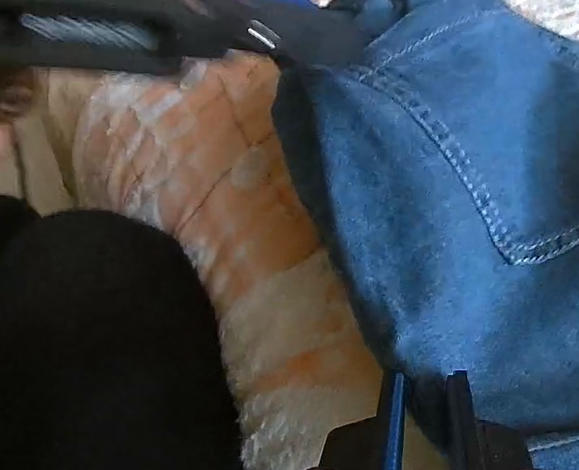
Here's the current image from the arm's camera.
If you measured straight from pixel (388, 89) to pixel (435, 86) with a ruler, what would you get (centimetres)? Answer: 1.8 centimetres
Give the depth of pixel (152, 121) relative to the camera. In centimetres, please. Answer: 32.5 centimetres
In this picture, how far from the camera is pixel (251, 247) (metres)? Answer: 0.229 metres
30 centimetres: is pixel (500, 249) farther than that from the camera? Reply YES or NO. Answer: NO
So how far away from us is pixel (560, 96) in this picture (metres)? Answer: 0.167 metres
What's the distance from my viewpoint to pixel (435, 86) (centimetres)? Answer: 15.9 centimetres
